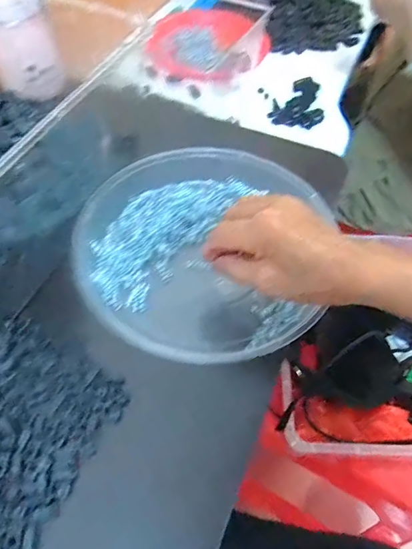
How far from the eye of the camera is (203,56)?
771 millimetres

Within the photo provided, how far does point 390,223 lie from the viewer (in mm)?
755

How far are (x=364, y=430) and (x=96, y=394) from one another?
13.99 inches

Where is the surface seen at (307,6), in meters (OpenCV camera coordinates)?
(0.225, -0.594, 0.907)

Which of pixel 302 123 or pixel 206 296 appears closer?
pixel 206 296

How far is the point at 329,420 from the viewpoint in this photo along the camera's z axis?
52.2 cm

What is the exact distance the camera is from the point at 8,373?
1.054 feet

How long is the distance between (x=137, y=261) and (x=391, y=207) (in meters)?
0.545

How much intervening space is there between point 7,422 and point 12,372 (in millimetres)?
40

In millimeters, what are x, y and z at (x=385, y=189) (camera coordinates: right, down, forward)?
(320, -152, 731)

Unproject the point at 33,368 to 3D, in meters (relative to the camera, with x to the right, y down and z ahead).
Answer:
(-0.138, 0.075, 0.327)

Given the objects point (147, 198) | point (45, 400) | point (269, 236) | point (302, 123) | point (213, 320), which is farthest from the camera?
point (302, 123)

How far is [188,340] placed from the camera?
1.143 ft

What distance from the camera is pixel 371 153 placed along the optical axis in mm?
723

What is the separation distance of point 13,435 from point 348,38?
3.049 feet

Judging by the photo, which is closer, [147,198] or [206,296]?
[206,296]

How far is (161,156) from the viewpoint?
41.6 centimetres

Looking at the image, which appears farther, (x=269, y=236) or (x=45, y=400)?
(x=45, y=400)

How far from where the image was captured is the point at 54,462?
286 mm

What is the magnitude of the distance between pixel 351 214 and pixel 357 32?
1.362ft

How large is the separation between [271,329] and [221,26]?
701 mm

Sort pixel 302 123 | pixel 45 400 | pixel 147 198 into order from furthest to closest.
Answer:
pixel 302 123 → pixel 147 198 → pixel 45 400

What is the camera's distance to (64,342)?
1.122ft
